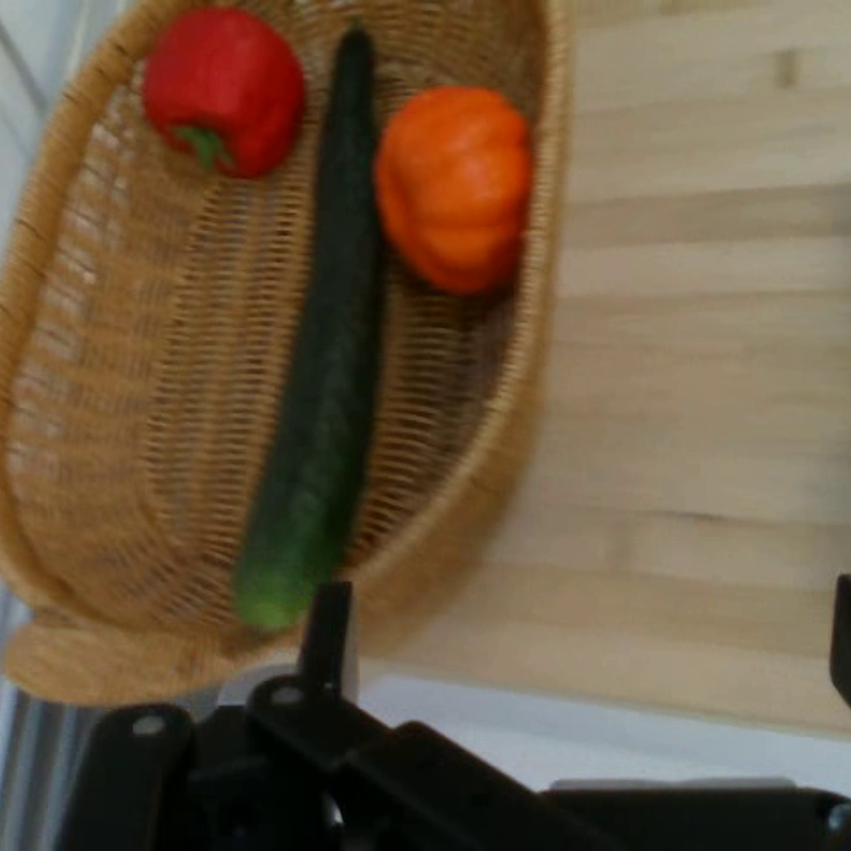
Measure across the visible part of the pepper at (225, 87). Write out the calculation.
Physical span ≈ 7.8 cm
Edges: (155, 47), (298, 129)
Span in the image = √((298 - 155)² + (129 - 47)²) = 165 px
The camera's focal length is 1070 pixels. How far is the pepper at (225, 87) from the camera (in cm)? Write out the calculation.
Distance = focal length × physical span / span in the image = 1070 × 7.8 / 165 = 50.6 cm
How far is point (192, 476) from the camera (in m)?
0.50
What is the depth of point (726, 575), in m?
0.40
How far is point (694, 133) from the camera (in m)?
0.47
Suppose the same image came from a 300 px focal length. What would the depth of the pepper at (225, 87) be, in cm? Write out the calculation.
Distance = focal length × physical span / span in the image = 300 × 7.8 / 165 = 14.2 cm
